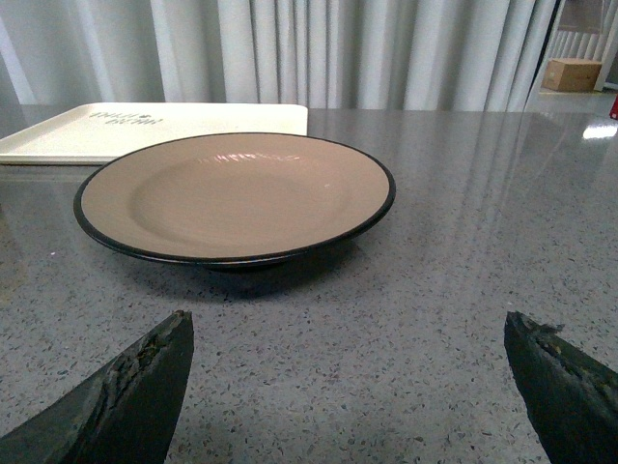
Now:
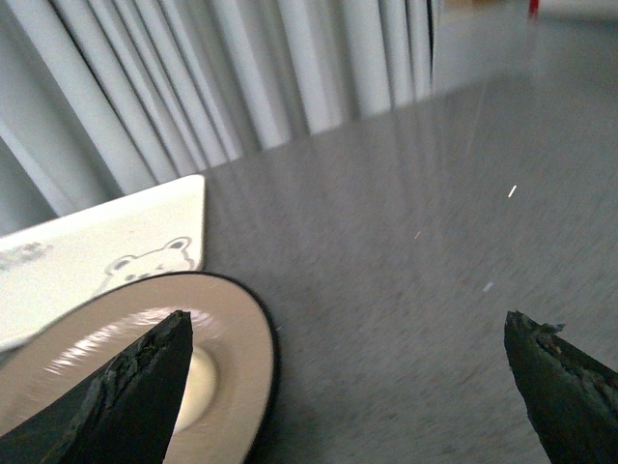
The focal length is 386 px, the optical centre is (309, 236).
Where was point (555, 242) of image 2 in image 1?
out of view
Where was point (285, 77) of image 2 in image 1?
[401, 51]
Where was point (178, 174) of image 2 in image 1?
[280, 104]
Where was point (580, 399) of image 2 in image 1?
on the gripper
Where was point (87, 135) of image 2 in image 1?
[218, 46]
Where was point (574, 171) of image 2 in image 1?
out of view
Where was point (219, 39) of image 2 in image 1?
out of view
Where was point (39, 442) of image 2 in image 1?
on the gripper
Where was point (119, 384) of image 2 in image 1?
on the gripper
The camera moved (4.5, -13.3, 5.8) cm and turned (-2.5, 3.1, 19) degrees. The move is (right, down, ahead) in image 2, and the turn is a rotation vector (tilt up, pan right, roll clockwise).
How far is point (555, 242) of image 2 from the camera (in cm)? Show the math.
In image 1: out of view, so can't triangulate
Depth ≈ 33.8 cm
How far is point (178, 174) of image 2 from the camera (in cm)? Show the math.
In image 1: (280, 104)
Lens distortion: small
With the camera's turn undone = (280, 104) rotated by (2.5, -3.1, -19) degrees = (213, 105)
Disparity in y = 105 − 174 = -69 px
Pixels from centre = 105 − 236 = -131 px
Depth = (focal length × move down − pixels from centre × move ahead) / disparity = (386 × (-13.3) − (-131) × 5.8) / (-69) = (-5133.8 − (-759.8)) / (-69) = -4374 / (-69) = 63.4 cm
